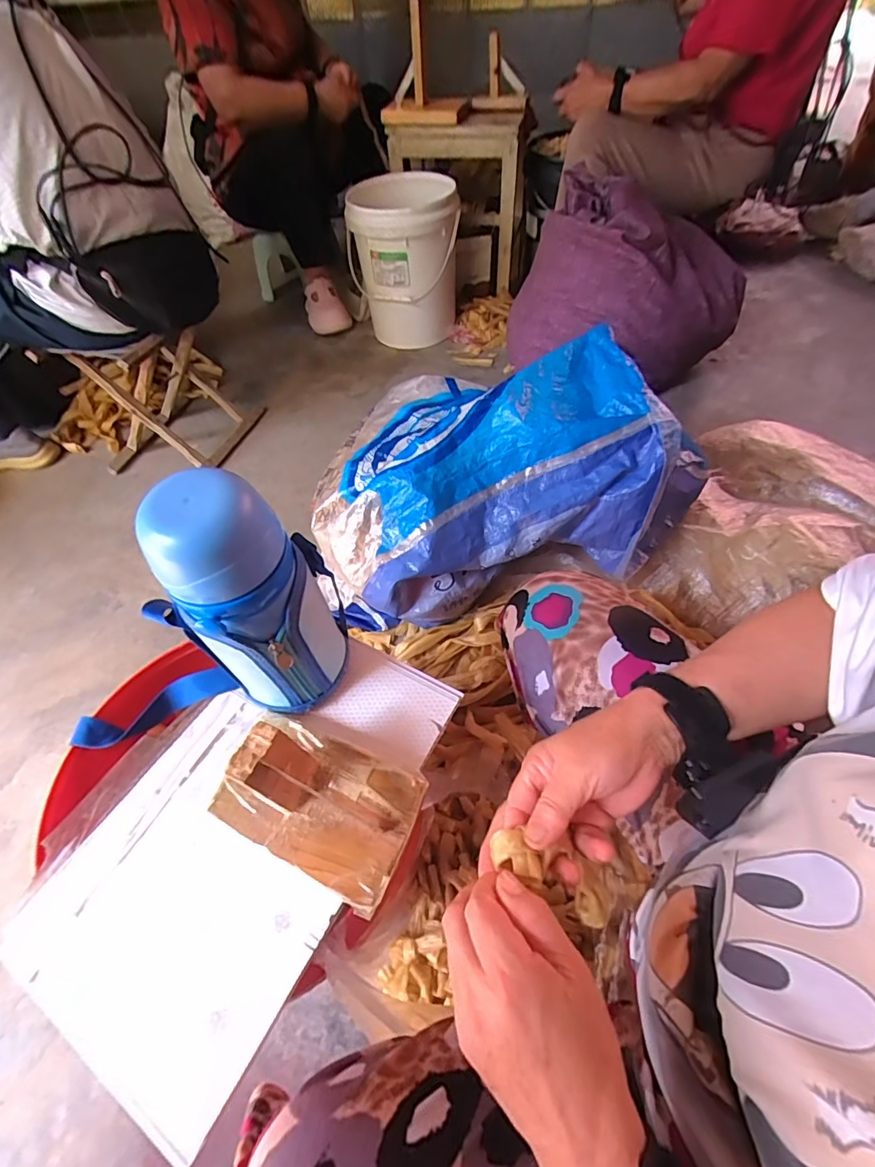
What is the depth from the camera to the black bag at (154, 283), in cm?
93.1
